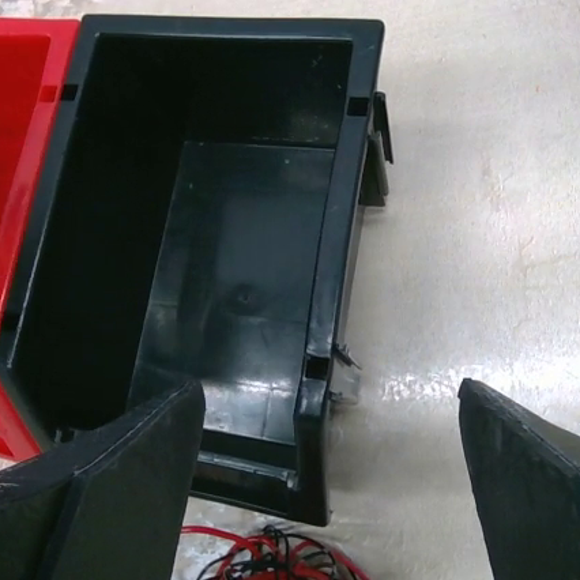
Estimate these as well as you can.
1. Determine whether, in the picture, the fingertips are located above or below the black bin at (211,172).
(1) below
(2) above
1
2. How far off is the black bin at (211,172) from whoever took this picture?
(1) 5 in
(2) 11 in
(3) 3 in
2
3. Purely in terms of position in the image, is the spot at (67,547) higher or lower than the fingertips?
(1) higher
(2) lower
2
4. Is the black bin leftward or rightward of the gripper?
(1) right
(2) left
2
